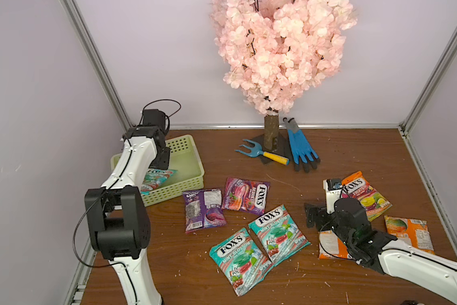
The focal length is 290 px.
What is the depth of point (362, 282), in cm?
83.5
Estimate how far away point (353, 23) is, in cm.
71.0
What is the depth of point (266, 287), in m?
0.831
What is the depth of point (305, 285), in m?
0.836
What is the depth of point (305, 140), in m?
1.174
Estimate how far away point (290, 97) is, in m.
0.893
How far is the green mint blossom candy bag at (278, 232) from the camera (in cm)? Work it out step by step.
True size: about 14.5 cm
Edges: (267, 212), (290, 253)
Apparent size = sqrt((290 - 267)^2 + (253 - 212)^2) = 47 px
Depth = focal length * true size / apparent size = 290 * 14.5 / 47 = 89.5 cm
